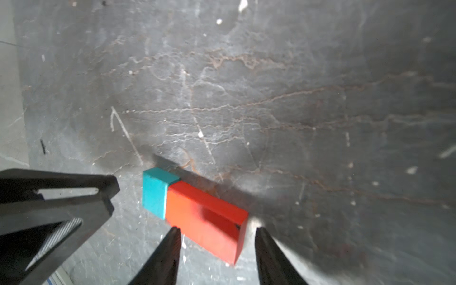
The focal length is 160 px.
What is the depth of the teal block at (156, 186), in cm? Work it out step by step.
True size: about 3.4 cm
Edges: (148, 210), (163, 170)
Size in pixels = sqrt((163 - 148)^2 + (210 - 170)^2) = 43 px
Distance from the camera = focal length * true size / size in pixels = 160 * 3.4 / 43 = 12.7 cm
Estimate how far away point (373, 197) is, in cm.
7.3
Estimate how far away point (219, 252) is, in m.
0.10
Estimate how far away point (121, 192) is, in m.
0.18
